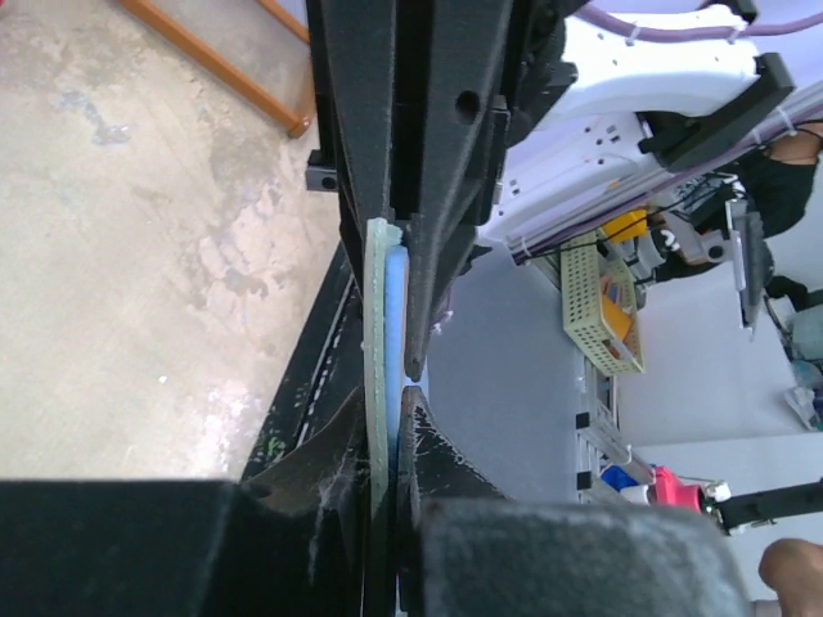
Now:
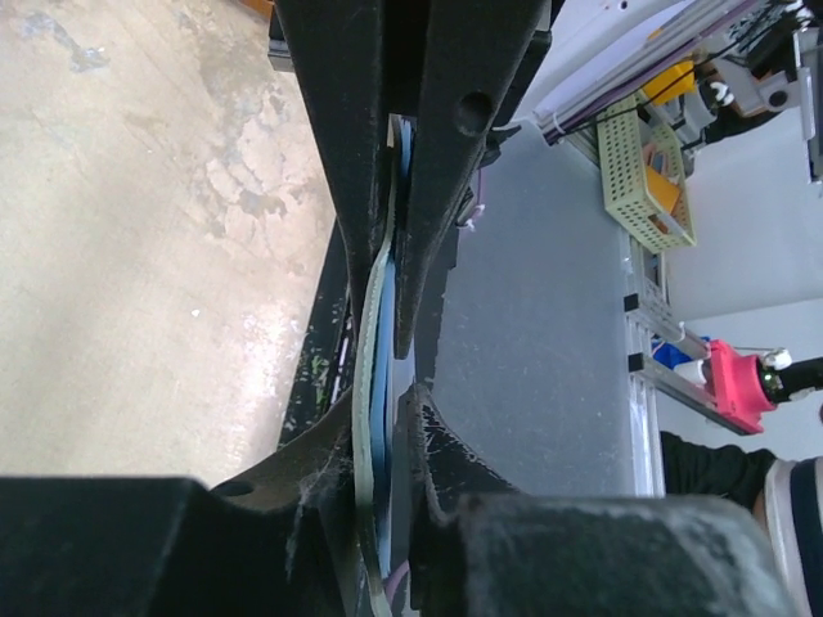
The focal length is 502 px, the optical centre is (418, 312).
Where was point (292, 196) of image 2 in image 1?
[275, 280]
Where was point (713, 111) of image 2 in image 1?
[662, 254]
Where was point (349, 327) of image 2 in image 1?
[310, 412]
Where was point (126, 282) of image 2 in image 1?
[100, 340]
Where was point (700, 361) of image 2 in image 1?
[645, 486]
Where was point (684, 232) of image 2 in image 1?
[634, 359]
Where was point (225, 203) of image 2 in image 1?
[211, 278]
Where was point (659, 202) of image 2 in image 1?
[612, 328]
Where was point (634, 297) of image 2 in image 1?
[586, 416]
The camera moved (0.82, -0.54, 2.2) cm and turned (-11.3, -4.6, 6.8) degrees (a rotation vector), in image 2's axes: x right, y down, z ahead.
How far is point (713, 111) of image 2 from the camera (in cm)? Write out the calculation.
Match in image 1: (662, 254)
Lens distortion: small
Without the rotation = (662, 254) rotated by (11.3, 4.6, -6.8) degrees = (712, 110)
Parallax in x = 712 - 713 = -1 px, too small to triangulate
Estimated depth ≈ 131.3 cm
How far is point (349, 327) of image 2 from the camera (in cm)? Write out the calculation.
Match in image 1: (310, 412)
Lens distortion: small
Without the rotation = (310, 412) rotated by (11.3, 4.6, -6.8) degrees = (360, 320)
Parallax in x = 360 - 349 = 11 px
Pixels from centre = 360 - 418 = -58 px
Depth = (focal length × move right - pixels from centre × move ahead) / parallax = (502 × 0.82 - (-58) × 2.2) / 11 = (411.64 - (-127.6)) / 11 = 539.24 / 11 = 49.0 cm
